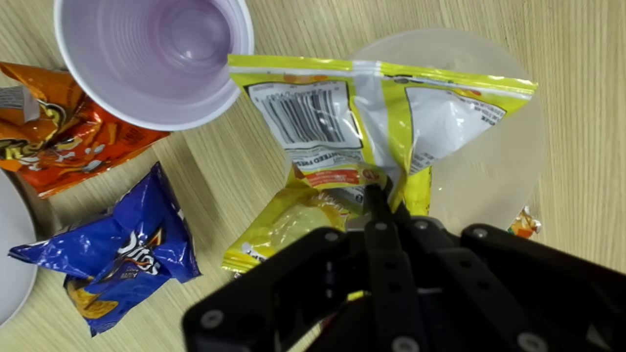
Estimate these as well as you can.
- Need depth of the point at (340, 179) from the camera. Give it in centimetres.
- 16.4cm.
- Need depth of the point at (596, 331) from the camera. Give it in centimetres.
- 9.1cm.
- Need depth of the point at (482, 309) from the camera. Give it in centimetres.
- 8.0cm.
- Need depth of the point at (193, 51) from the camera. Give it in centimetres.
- 28.0cm.
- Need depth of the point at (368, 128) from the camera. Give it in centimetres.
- 13.8cm.
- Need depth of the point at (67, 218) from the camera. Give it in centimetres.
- 32.3cm.
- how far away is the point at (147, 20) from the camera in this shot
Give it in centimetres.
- 23.7cm.
